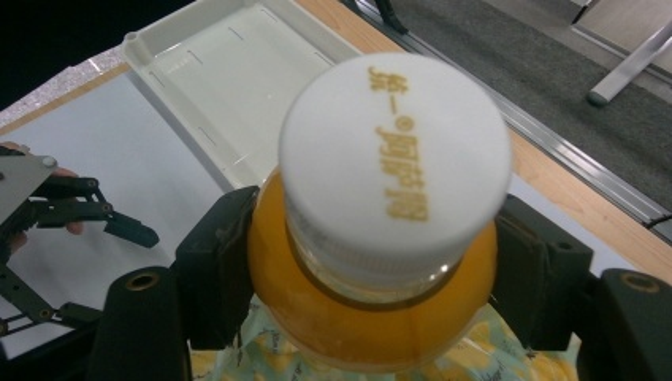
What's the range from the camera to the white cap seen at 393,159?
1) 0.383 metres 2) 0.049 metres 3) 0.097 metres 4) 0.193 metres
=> 2) 0.049 metres
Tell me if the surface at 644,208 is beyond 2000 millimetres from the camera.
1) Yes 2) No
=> 2) No
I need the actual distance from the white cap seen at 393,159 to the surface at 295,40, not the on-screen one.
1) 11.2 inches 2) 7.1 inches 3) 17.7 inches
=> 3) 17.7 inches
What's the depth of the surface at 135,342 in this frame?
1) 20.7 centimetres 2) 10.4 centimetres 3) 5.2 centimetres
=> 3) 5.2 centimetres
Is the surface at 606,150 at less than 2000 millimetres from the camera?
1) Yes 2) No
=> 1) Yes
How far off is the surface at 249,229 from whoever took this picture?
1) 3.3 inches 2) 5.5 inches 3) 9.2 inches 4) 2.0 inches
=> 1) 3.3 inches
